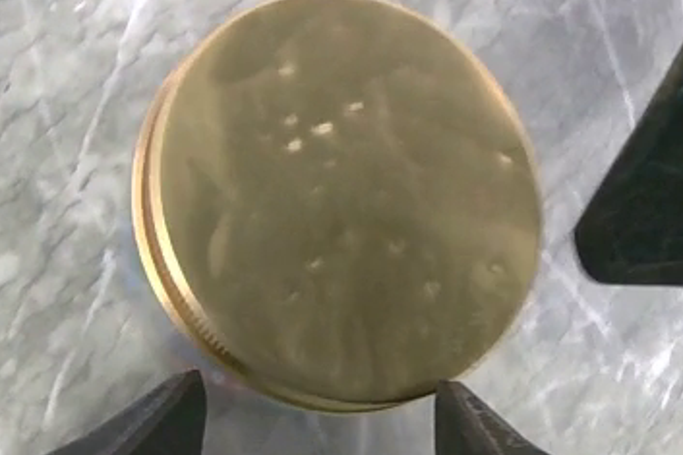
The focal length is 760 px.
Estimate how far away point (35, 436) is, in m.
0.179
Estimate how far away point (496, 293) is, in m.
0.153
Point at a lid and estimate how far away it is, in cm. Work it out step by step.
Location: (339, 196)
Endpoints: (195, 51), (478, 359)
Size in pixels = sqrt((478 - 195)**2 + (359 - 51)**2) = 418 px
Physical size ~ 7.9 cm
Distance from the camera = focal length * physical size / size in pixels = 760 * 7.9 / 418 = 14.4 cm
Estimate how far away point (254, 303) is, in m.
0.135
